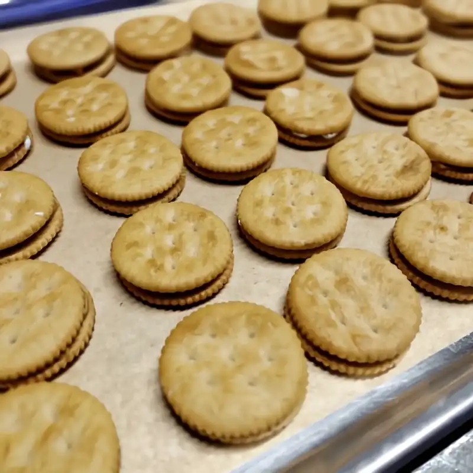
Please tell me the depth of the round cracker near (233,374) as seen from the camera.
The depth is 26.0 centimetres.
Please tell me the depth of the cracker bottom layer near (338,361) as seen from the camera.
The depth is 27.2 centimetres.
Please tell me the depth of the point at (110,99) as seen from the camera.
The depth is 36.1 centimetres.
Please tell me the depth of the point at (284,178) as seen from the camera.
The depth is 32.5 centimetres.
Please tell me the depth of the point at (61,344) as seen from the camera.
The depth is 26.7 centimetres.
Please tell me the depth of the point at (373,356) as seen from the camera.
The depth is 26.8 centimetres.
